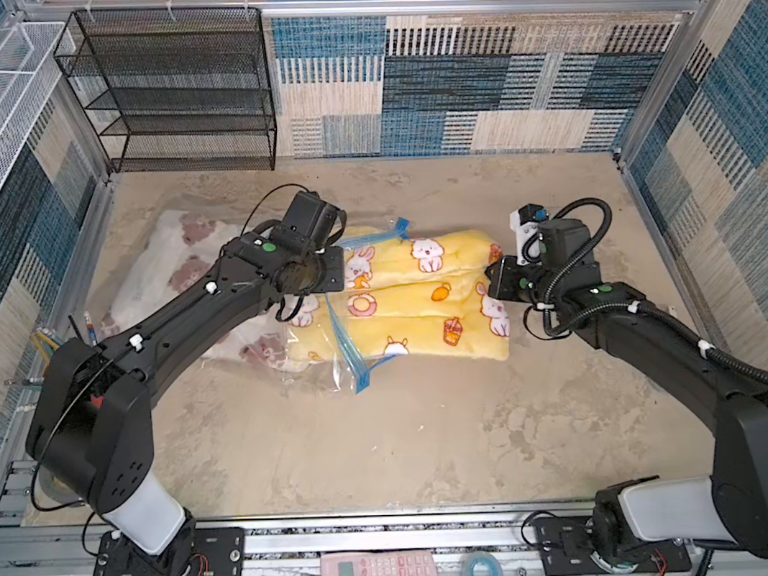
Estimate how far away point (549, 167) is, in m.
1.219
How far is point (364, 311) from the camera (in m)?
0.908
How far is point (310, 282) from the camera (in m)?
0.715
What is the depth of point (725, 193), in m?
0.951
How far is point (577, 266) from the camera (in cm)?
69.0
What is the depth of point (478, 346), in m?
0.868
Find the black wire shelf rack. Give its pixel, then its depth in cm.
(172, 90), 113.2 cm
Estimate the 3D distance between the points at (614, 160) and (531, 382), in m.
0.606
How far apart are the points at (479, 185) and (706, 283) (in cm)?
45.9
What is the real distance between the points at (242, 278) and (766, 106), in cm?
84.2
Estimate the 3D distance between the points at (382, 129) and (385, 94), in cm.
9.1
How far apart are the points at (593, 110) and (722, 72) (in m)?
0.260
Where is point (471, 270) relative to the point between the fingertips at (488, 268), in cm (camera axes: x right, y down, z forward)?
-3.0, 0.3, -0.5
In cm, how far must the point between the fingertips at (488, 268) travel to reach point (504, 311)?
7.4
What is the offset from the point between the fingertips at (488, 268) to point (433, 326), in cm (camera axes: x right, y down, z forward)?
-9.5, 9.1, -2.2
